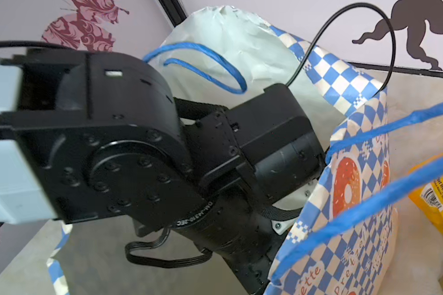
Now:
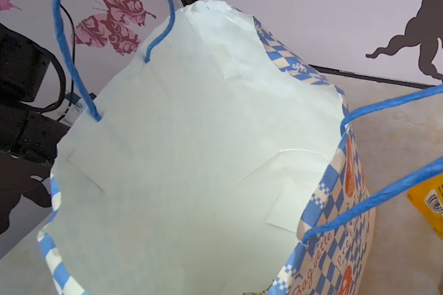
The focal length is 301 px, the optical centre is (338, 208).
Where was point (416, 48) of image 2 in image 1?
[403, 32]
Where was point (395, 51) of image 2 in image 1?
[382, 35]
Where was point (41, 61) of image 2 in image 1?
moved
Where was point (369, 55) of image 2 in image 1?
[355, 41]
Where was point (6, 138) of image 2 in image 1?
moved
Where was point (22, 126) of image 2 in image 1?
moved
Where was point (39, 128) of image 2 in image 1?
moved
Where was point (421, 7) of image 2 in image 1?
out of view
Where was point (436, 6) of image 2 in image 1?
out of view
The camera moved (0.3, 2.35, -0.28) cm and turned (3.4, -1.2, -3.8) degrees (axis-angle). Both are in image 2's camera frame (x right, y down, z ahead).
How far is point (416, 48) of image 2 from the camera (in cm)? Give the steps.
Match in image 1: (403, 32)
Lens distortion: small, but non-square pixels can throw off triangulation
Depth ≈ 61.1 cm
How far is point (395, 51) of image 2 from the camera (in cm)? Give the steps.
Match in image 1: (382, 35)
Lens distortion: small, but non-square pixels can throw off triangulation
Depth ≈ 63.3 cm
